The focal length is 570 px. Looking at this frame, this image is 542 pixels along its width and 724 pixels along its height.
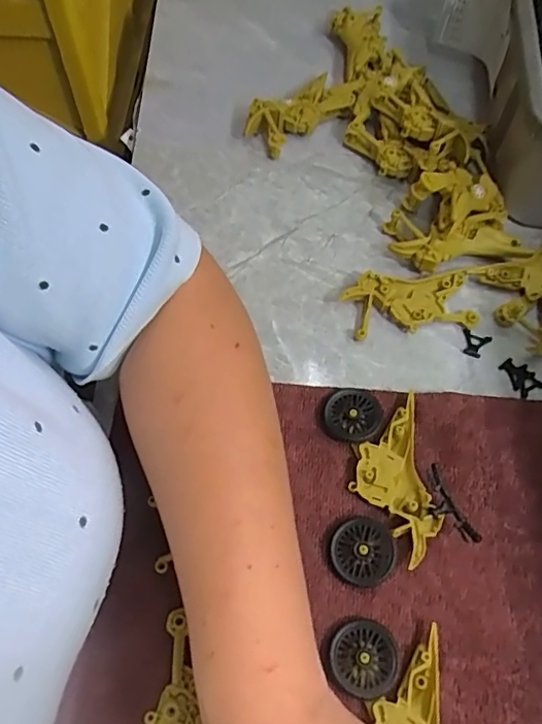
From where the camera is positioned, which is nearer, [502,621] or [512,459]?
[502,621]

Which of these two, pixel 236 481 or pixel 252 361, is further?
pixel 252 361

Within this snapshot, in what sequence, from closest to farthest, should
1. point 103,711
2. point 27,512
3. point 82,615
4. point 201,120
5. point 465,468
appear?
point 27,512
point 82,615
point 103,711
point 465,468
point 201,120

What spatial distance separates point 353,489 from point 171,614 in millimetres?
127

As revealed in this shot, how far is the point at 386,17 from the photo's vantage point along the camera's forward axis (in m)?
0.652

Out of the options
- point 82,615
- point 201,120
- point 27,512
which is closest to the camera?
point 27,512

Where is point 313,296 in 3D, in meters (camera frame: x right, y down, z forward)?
(0.032, -0.049, 0.431)

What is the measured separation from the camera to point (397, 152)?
48.1cm

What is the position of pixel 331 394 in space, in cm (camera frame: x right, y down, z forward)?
(4.0, 2.2, 38.2)

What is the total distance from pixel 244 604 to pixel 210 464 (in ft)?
0.202

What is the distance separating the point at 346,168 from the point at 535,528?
0.322 metres

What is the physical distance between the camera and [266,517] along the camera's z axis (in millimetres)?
258

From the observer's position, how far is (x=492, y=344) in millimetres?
414

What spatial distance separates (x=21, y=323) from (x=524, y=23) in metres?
0.457

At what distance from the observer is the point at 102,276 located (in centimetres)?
25.7

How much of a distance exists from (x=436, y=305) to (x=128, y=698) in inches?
12.40

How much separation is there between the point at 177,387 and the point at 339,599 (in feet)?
0.516

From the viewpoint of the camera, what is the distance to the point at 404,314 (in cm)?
41.6

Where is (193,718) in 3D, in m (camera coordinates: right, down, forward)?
(-0.039, 0.180, 0.290)

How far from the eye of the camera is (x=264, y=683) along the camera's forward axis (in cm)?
23.2

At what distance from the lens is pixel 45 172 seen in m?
0.235

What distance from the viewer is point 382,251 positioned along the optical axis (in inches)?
17.65
